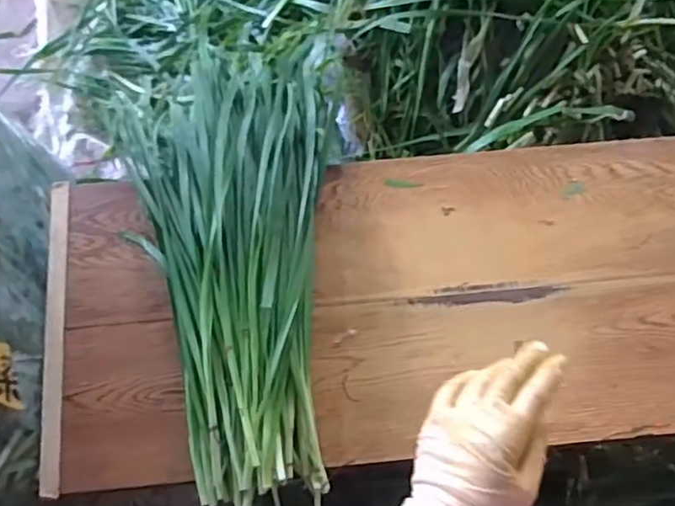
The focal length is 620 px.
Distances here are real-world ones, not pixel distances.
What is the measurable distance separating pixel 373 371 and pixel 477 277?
138 millimetres

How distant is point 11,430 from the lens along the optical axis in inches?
22.36

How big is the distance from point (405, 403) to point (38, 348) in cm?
34.8

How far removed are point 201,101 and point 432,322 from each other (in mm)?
322

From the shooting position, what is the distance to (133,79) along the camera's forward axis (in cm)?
97.9

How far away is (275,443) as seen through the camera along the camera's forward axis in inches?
20.42

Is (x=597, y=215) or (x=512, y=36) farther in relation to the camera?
(x=512, y=36)

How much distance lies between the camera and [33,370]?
596mm

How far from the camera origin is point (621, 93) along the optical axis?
72.8cm

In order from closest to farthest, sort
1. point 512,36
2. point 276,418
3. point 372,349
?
point 276,418 < point 372,349 < point 512,36

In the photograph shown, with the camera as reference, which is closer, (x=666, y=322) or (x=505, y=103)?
(x=666, y=322)

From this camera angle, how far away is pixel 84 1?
1.045 metres

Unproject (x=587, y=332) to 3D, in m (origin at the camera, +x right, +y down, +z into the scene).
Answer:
(0.238, 0.076, 0.566)

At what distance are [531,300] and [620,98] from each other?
30.9 cm

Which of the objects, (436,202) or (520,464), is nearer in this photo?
(520,464)

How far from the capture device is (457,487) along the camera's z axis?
40.5cm

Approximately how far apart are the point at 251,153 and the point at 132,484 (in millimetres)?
326

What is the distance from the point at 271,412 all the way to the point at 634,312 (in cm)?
35.4

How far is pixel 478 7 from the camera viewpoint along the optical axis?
27.95 inches

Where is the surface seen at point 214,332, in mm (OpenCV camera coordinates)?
(-107, 72, 559)

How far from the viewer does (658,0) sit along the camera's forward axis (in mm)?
759

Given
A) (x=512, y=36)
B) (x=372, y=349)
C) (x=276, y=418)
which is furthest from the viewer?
(x=512, y=36)

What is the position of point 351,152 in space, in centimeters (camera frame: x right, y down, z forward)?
(2.1, -12.5, 81.0)
